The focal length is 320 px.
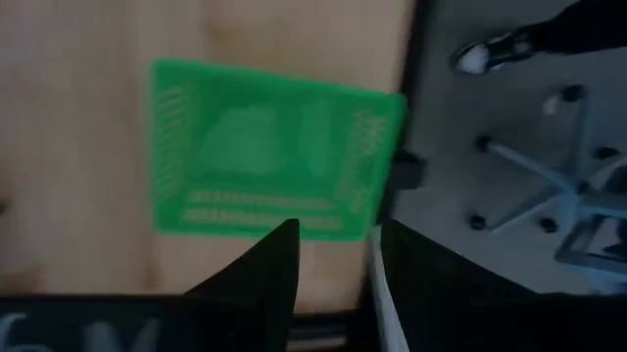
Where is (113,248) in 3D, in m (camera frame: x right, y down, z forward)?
(-0.175, 0.060, 0.272)

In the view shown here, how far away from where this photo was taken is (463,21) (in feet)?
3.477

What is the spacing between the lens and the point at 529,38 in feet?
3.417

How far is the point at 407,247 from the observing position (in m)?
0.083

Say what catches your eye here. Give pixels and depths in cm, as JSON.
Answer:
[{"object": "loose green basket", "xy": [274, 147], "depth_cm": 26.1}]

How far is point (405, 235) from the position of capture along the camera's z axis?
0.089 metres

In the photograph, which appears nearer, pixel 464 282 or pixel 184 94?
pixel 464 282

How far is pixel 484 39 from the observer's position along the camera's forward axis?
1.094 meters

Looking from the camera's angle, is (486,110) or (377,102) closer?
(377,102)

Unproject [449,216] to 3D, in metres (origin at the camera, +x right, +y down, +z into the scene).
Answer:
(0.574, 0.161, 1.361)

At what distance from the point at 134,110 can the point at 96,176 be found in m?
0.062

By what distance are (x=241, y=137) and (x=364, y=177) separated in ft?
0.342

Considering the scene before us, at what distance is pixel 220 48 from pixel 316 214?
5.72 inches

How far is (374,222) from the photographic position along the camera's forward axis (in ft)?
1.036

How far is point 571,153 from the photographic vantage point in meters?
1.330

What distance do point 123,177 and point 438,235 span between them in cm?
135.7

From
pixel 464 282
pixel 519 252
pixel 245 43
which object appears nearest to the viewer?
pixel 464 282

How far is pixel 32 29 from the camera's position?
7.97 inches
